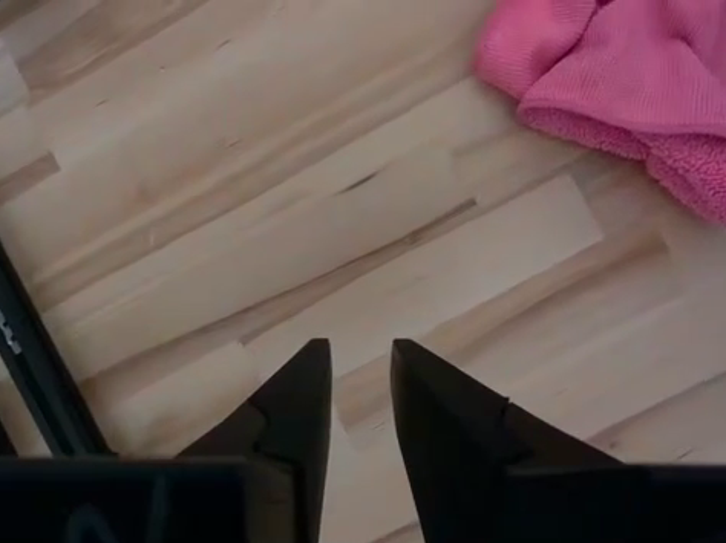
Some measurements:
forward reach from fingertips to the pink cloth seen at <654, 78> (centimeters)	16
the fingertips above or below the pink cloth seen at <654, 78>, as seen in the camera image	below
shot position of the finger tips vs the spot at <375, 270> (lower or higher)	lower
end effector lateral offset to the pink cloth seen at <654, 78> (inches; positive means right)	6
